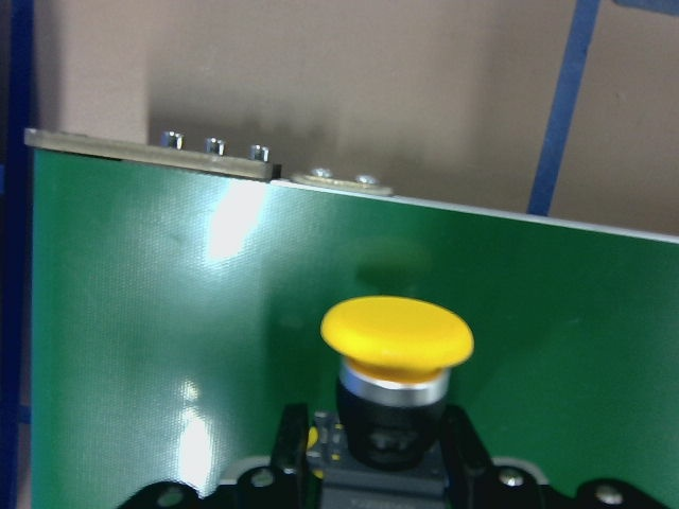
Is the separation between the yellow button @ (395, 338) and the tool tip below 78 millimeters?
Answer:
Yes
